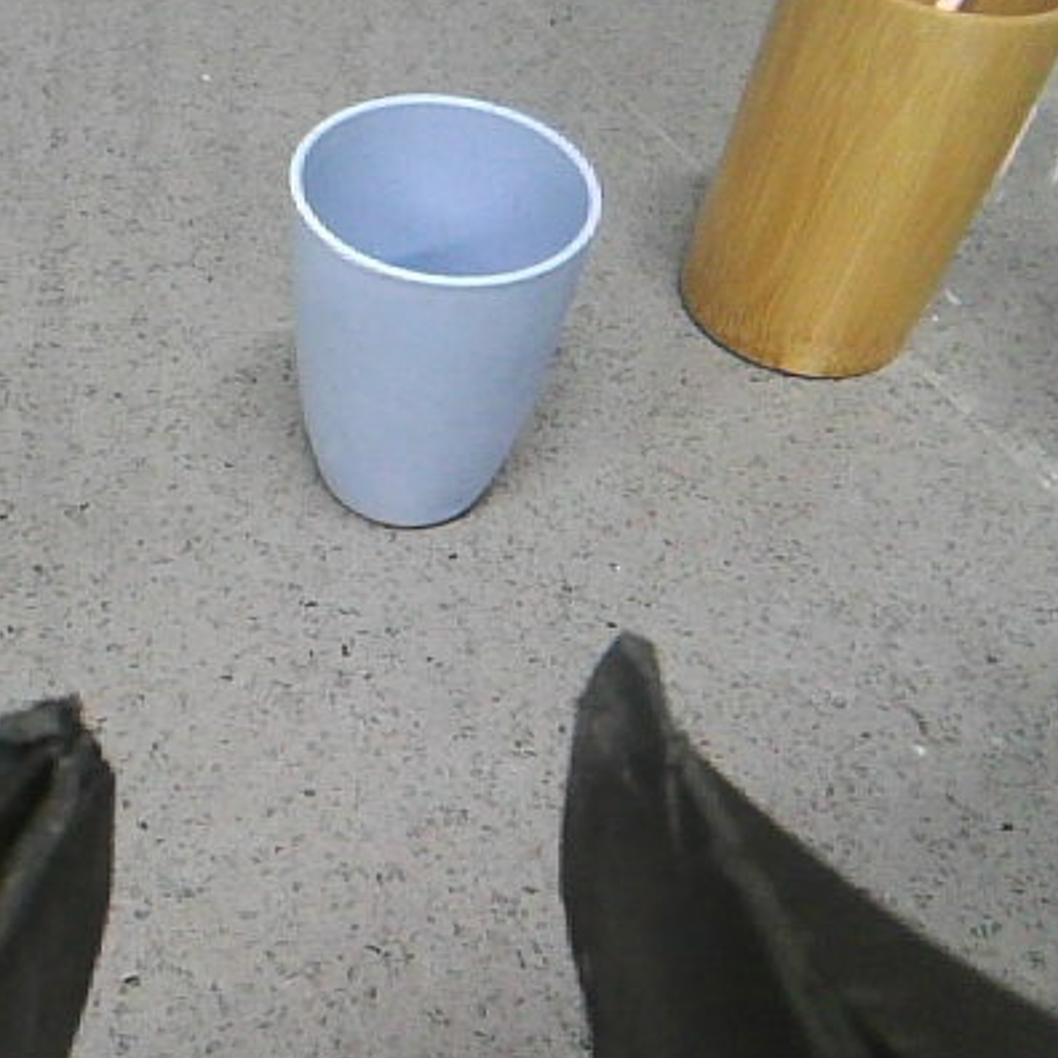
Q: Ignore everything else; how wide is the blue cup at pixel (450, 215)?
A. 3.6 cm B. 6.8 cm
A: B.
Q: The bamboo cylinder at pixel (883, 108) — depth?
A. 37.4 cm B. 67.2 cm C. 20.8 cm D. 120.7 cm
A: A.
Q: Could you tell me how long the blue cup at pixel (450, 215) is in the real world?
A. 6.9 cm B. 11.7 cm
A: B.
